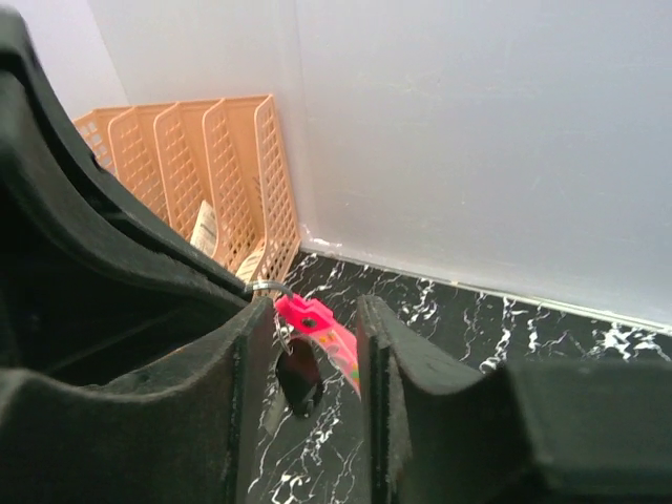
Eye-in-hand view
Prompt: Need depth of the hanging strap at (320, 323) from the camera. (in mm) Number only.
Response: 185

Prompt: Say the depth of the pale silvery blade at (275, 414). (in mm) Number only.
Response: 493

Prompt: Which is farther out, the point at (374, 33) or the point at (123, 314)?
Response: point at (374, 33)

Prompt: Next, the distance between the point at (426, 302) and the point at (123, 314). (in mm) Number only.
Response: 530

